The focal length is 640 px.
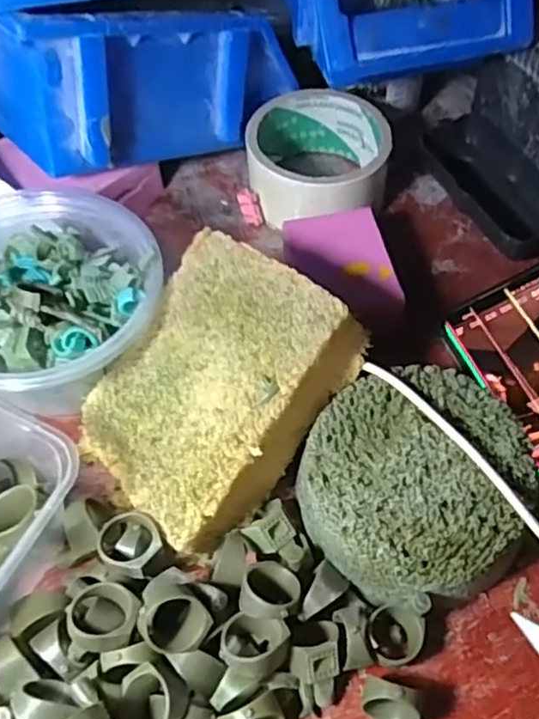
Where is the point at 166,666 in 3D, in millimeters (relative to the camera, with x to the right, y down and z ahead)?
(-41, 122, 248)

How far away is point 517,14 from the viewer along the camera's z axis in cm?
36.1

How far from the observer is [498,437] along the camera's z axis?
27.6 cm

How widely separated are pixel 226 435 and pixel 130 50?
21.3cm

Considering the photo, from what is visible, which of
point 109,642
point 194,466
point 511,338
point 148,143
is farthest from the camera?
point 148,143

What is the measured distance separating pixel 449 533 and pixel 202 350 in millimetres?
135

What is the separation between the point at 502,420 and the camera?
0.927ft

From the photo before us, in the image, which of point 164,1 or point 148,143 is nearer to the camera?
point 148,143

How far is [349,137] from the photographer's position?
0.44 meters

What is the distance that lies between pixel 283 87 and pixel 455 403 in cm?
24.3

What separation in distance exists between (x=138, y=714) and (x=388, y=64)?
0.34 metres

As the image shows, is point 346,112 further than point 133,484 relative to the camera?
Yes

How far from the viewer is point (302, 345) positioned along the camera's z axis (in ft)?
0.91

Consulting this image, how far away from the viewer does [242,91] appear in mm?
402

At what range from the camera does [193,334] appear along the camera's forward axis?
30.2cm

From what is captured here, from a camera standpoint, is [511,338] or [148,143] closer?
[511,338]

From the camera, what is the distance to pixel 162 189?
1.435 ft

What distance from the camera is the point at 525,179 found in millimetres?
411

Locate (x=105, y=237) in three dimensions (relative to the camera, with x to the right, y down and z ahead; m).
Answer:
(-0.084, -0.062, 0.349)

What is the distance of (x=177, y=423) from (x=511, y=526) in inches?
5.94

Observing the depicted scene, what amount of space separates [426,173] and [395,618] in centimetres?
29.5

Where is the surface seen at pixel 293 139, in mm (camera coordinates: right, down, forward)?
(17, -145, 446)

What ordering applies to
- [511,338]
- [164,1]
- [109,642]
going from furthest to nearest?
[164,1] → [511,338] → [109,642]
